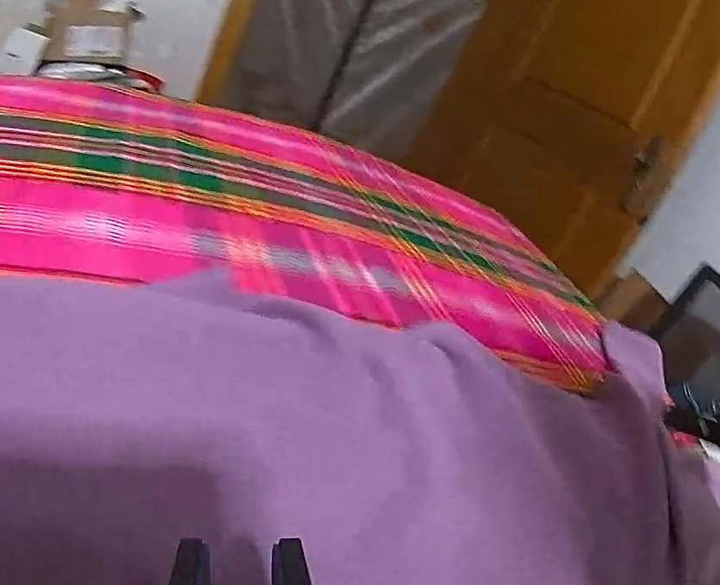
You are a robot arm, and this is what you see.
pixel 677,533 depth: 247mm.
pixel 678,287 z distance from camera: 1127mm.
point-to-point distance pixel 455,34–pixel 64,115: 1661mm.
